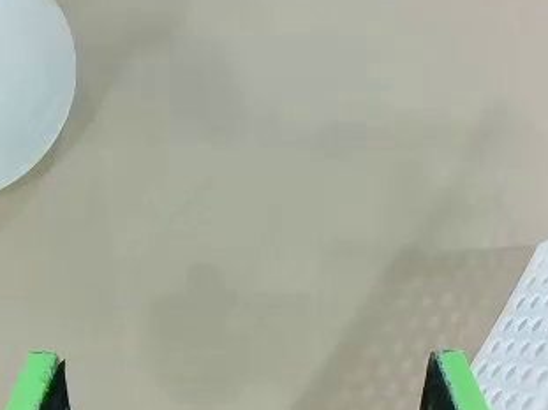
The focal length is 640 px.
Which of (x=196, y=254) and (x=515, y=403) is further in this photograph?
(x=196, y=254)

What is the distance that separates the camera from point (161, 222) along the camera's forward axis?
262mm

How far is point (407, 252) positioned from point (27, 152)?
0.564 ft

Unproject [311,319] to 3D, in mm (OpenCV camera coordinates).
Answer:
(16, 50, 274)

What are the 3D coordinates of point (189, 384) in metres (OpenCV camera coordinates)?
(-0.035, 0.075, 0.258)

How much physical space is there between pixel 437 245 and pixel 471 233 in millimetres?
20

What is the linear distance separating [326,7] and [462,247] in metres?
0.130

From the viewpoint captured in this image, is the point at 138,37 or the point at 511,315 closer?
the point at 138,37

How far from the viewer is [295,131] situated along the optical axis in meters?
0.280

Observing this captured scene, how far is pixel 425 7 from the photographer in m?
0.303

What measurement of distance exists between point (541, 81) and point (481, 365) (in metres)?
0.152

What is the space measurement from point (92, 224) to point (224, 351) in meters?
0.077

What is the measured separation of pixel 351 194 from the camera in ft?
0.931

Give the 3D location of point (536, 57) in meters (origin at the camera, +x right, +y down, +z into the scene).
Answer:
(0.143, -0.079, 0.318)

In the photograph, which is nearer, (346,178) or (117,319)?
(117,319)

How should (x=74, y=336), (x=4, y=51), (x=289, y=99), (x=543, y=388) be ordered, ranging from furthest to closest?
(x=289, y=99) > (x=74, y=336) > (x=543, y=388) > (x=4, y=51)

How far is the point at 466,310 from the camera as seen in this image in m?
0.293

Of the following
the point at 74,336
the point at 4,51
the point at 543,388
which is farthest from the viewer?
the point at 74,336

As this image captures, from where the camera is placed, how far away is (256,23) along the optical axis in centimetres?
28.0

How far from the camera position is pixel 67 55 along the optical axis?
0.247 m

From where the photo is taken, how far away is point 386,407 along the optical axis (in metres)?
0.279

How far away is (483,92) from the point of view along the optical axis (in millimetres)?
307

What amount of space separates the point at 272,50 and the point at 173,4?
0.161ft
